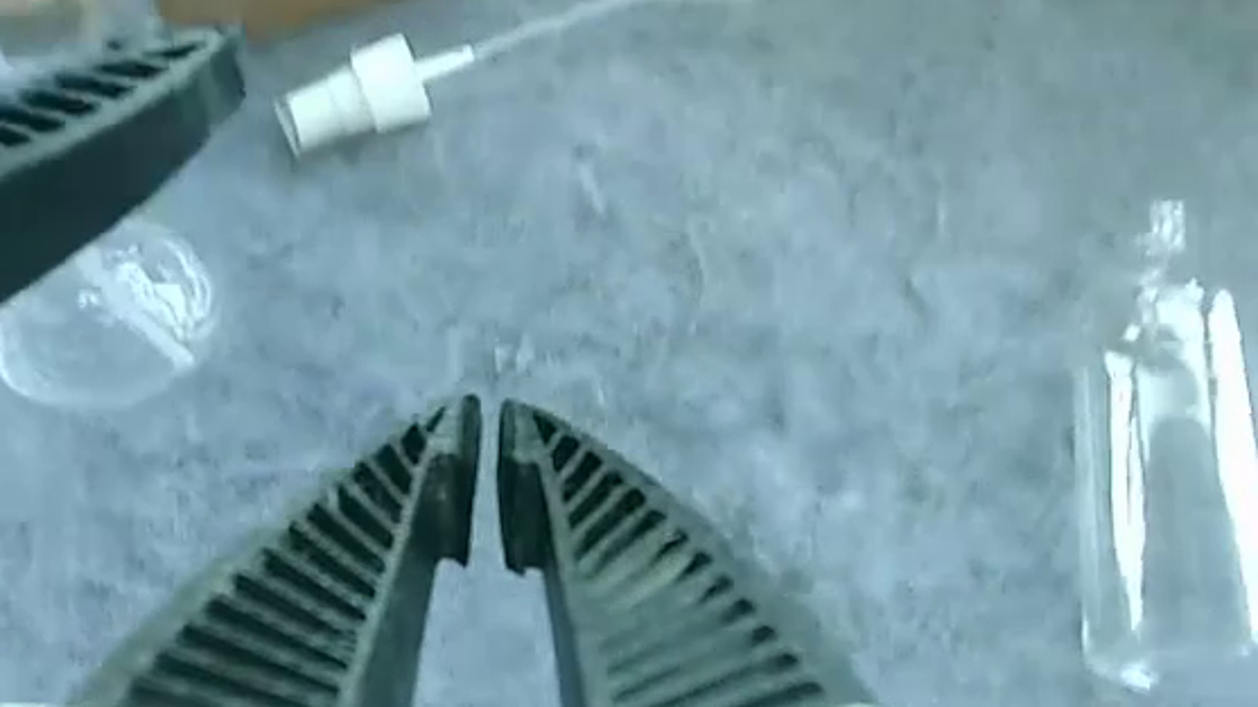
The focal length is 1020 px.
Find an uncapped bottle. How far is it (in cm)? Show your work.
Pixel: (1164, 470)
Edge pixels: (1166, 202), (1166, 681)
Apparent span = 681 - 202 = 479 px
Real span ≈ 12.9 cm
Distance = focal length × real span / apparent span = 1020 × 12.9 / 479 = 27.5 cm
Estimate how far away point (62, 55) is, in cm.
11.3
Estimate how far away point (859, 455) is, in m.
0.254
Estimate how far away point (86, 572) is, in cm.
24.1
